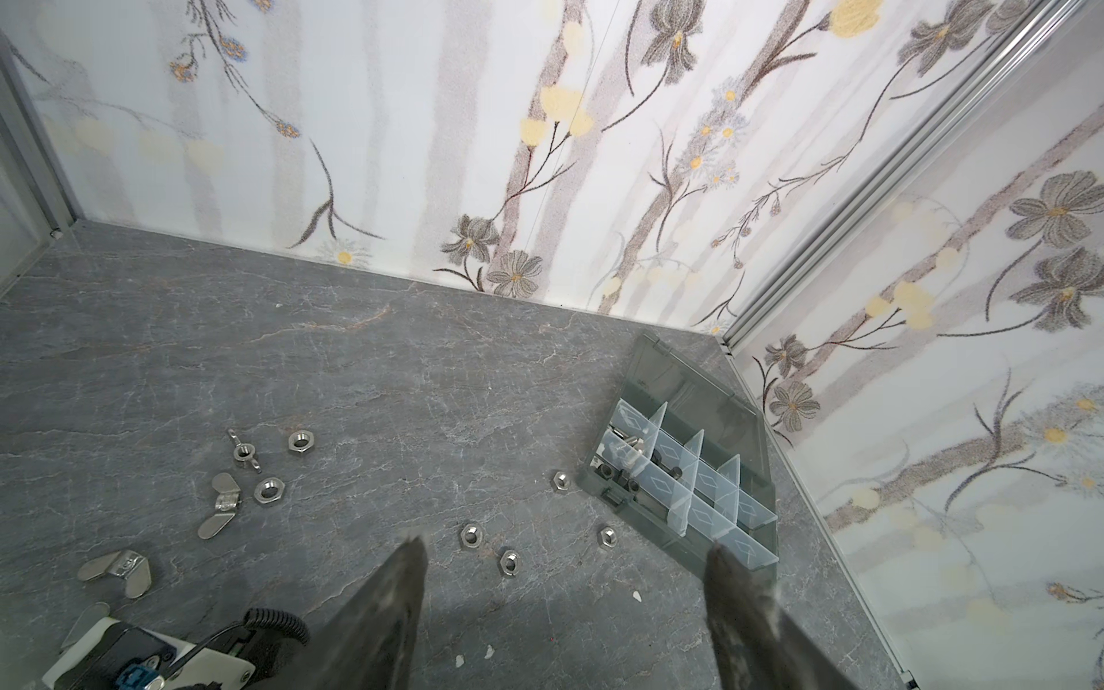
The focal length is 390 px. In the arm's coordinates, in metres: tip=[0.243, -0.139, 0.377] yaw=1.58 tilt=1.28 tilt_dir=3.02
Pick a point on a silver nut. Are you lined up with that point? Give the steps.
Silver nut: at (270, 487)
Spot straight below the gripper: below the picture
Gap right in the picture: about -0.153 m
Gap up in the picture: about 0.149 m
Picture right, in the arm's axes = (cos(yaw), sin(yaw)) = (cos(1.58), sin(1.58)) = (-0.009, 1.000)
Picture up, in the arm's axes = (-sin(yaw), cos(yaw)) = (-1.000, -0.009)
Move = gap right * picture right + gap up * picture up = -0.153 * (-0.009, 1.000) + 0.149 * (-1.000, -0.009) = (-0.148, -0.154) m
Goal = tip + move = (0.243, -0.139) + (-0.148, -0.154) = (0.095, -0.293) m
Length of the move = sqrt((-0.148)^2 + (-0.154)^2) = 0.214 m
Lined up (within 0.02 m)? 0.214 >= 0.02, so no
